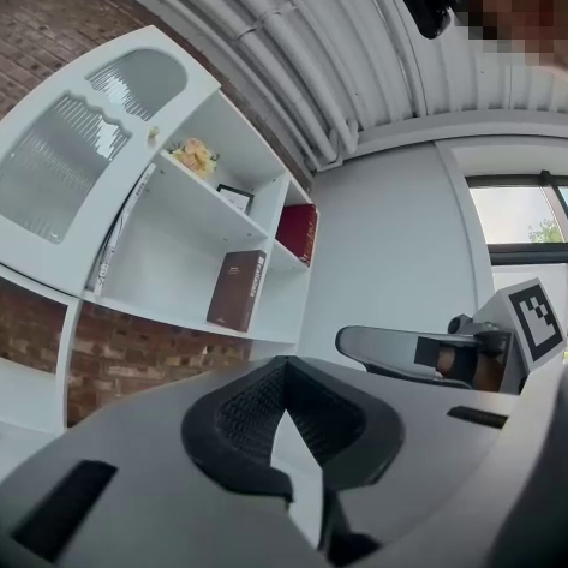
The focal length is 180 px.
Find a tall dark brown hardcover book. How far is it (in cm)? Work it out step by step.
Position in the image: (239, 276)
Opposite edges: (226, 327), (245, 252)
Apparent size = sqrt((245 - 226)^2 + (327 - 252)^2) = 77 px
Real size ≈ 23.5 cm
Depth = focal length * real size / apparent size = 180 * 23.5 / 77 = 54.9 cm
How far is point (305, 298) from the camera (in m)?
0.768
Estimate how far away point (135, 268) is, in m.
0.450
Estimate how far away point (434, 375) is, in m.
0.088
